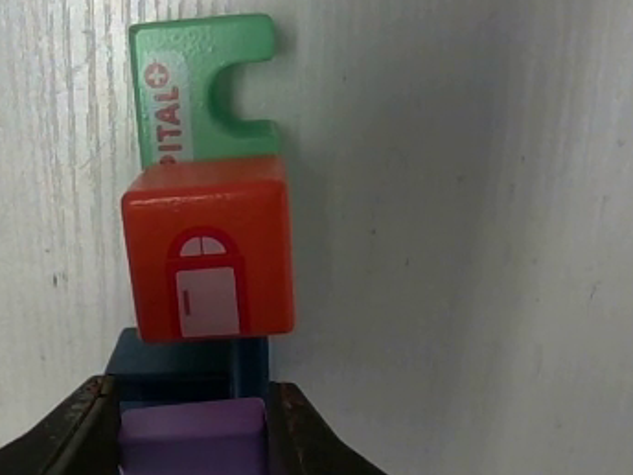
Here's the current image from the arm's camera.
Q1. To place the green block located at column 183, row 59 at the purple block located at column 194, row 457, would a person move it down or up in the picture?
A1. down

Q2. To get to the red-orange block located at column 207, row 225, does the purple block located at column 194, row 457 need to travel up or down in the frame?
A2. up

